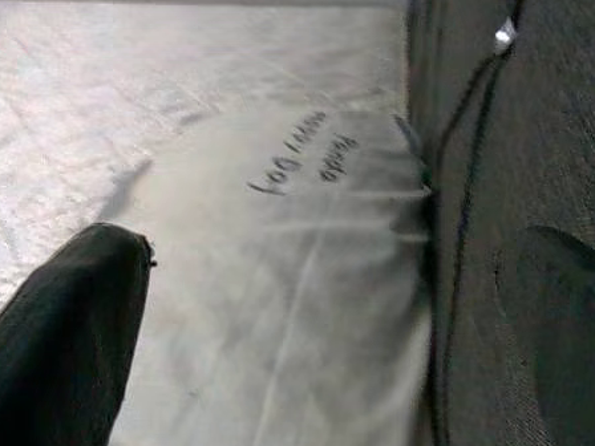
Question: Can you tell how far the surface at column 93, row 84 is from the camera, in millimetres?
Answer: 1004

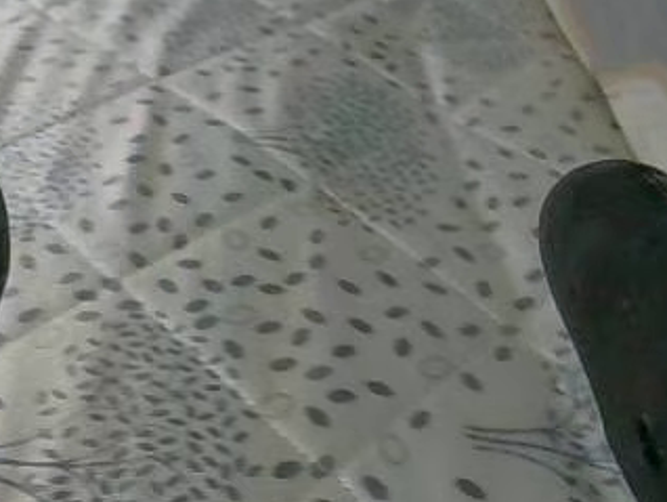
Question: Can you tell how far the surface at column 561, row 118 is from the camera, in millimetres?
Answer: 413

